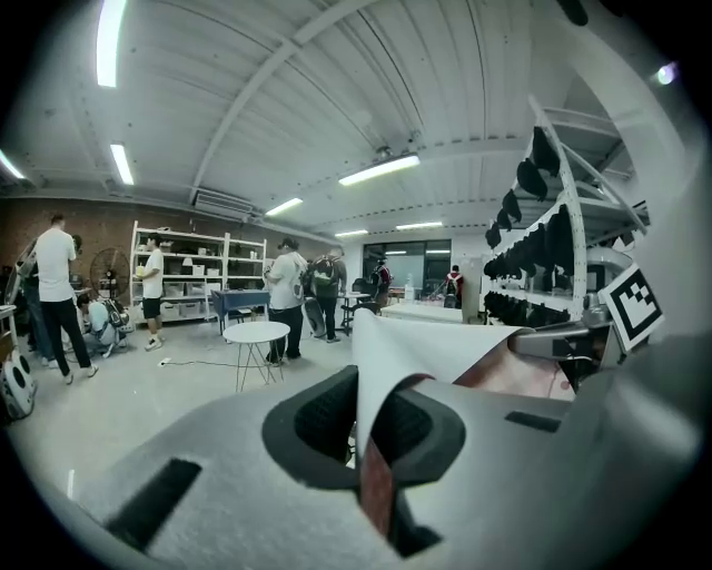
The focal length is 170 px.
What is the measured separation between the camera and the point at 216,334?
2.326 m

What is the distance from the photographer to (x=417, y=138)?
1625mm

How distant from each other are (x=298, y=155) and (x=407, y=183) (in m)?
1.922

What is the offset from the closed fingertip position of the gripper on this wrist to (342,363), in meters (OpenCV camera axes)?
(-0.196, 0.944, 1.877)

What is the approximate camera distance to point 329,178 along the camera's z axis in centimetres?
266.6

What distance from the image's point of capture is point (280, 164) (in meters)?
2.167

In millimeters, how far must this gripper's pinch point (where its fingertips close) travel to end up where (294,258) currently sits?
1963

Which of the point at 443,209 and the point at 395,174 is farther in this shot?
the point at 443,209

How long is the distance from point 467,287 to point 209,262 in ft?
21.119

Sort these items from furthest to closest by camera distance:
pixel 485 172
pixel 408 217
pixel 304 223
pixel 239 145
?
pixel 304 223, pixel 408 217, pixel 485 172, pixel 239 145

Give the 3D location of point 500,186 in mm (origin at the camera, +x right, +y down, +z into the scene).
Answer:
(2651, -1821, 2270)

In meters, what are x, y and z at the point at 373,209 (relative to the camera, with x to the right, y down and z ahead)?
(0.412, -1.902, 4.033)

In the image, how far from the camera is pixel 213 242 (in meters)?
2.936

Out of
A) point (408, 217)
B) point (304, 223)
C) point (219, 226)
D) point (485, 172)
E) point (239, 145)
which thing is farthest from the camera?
point (304, 223)

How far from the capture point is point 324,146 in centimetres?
187.1

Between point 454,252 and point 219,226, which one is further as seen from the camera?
point 454,252

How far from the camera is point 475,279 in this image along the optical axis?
408.7 cm

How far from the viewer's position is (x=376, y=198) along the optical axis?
342.7 centimetres

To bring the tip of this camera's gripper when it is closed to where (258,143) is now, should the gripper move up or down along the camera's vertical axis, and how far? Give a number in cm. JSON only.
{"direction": "up", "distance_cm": 194.2}

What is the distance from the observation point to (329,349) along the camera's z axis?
236.4cm

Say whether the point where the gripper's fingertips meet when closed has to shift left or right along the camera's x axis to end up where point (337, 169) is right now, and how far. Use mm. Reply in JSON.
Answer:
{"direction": "left", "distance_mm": 326}

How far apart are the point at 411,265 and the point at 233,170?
4943mm

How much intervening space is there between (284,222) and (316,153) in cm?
301.3

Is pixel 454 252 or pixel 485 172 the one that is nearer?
pixel 485 172

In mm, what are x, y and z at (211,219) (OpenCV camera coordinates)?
(-3226, -1440, 2894)

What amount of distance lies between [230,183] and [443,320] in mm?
3958

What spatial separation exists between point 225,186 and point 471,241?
6244 millimetres
